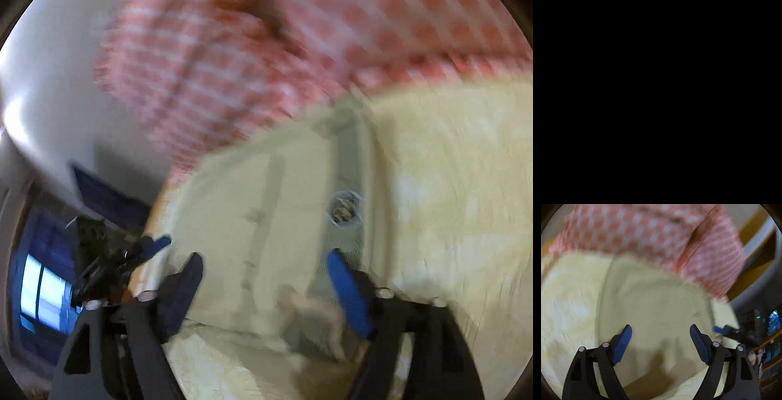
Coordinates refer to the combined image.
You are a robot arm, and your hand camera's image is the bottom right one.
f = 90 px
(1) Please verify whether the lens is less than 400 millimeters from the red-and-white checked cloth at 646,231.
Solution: yes
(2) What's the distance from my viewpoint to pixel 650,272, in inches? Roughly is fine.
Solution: 9 inches
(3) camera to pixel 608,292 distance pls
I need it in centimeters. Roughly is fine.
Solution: 14 centimeters
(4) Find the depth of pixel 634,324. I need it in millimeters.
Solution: 133 millimeters
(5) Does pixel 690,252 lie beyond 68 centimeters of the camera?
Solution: no
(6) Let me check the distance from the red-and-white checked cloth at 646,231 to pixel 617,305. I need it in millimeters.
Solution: 187 millimeters
